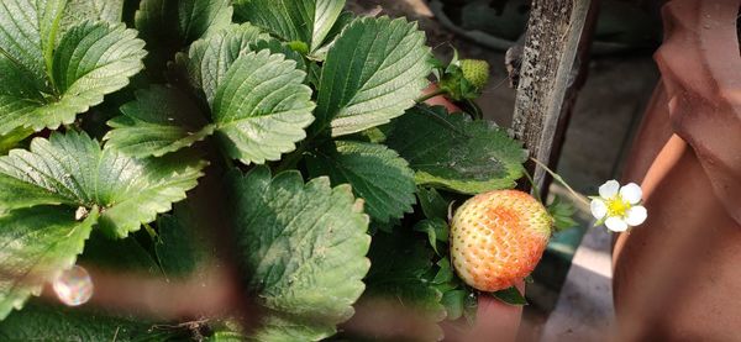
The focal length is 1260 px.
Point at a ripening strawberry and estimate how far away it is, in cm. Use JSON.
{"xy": [498, 238], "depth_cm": 43.5}
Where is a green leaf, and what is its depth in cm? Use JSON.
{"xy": [457, 151], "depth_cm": 46.3}
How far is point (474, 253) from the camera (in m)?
0.433
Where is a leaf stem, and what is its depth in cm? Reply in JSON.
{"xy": [562, 182], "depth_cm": 46.3}
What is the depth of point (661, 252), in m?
0.509
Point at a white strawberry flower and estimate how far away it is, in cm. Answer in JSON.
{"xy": [619, 206], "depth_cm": 46.3}
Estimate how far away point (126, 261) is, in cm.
40.7
